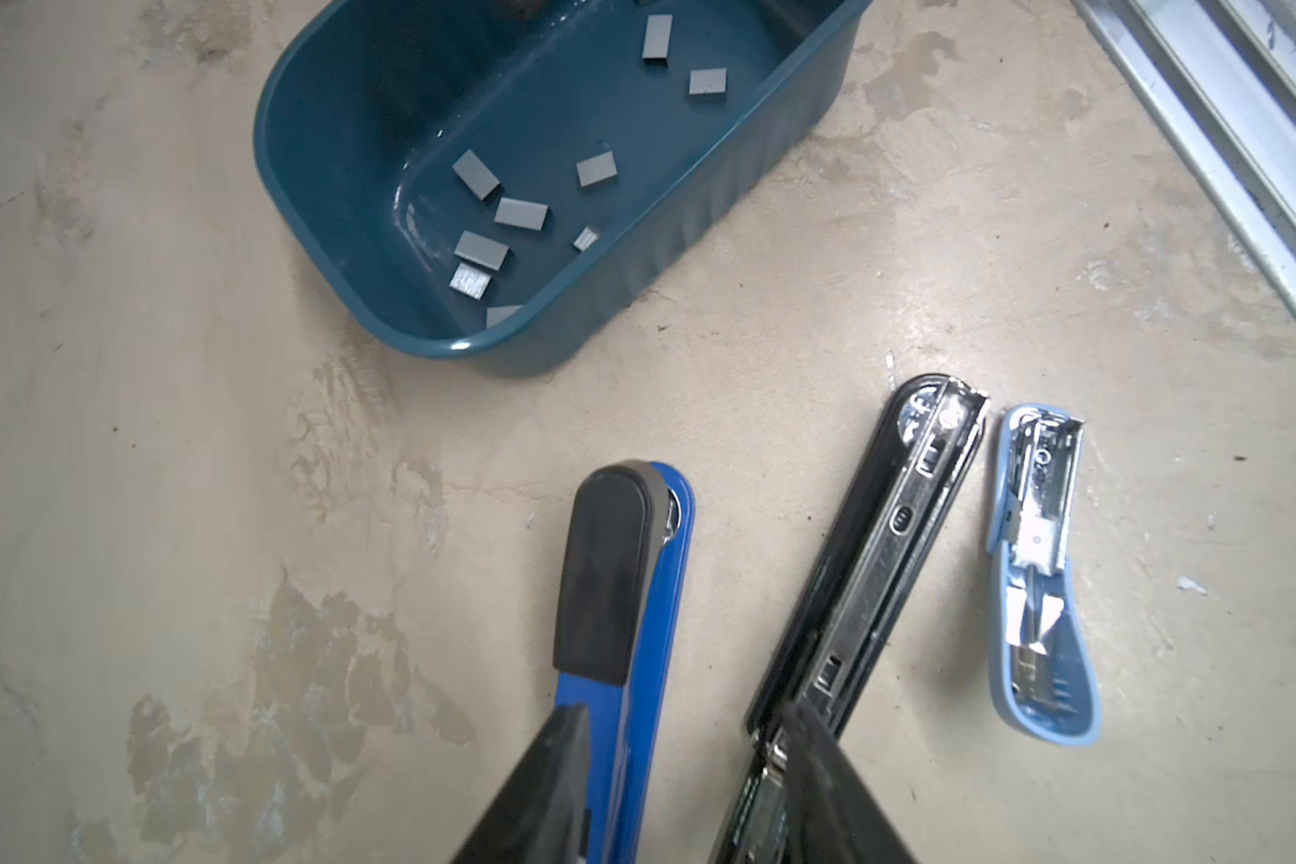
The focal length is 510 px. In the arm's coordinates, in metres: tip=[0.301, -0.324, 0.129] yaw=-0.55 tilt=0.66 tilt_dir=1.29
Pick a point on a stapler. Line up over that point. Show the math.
Stapler: pixel (865, 550)
Going straight down, the gripper lands at: (737, 621)
Offset right in the image ≈ 0.047 m
Offset up in the image ≈ 0.028 m
Image right, in the arm's axes = (cos(yaw), sin(yaw)) = (cos(-0.55), sin(-0.55)) = (0.853, -0.523)
Image up, in the arm's axes = (-sin(yaw), cos(yaw)) = (0.523, 0.853)
Move = offset right × image right + offset up × image up = 0.047 × (0.853, -0.523) + 0.028 × (0.523, 0.853) = (0.055, -0.001) m
New position = tip + move = (0.301, -0.324) + (0.055, -0.001) = (0.356, -0.325) m
Length of the move = √(0.055² + (-0.001)²) = 0.055 m
Lined up before moving (within 0.02 m)? 0.055 ≥ 0.02, so no
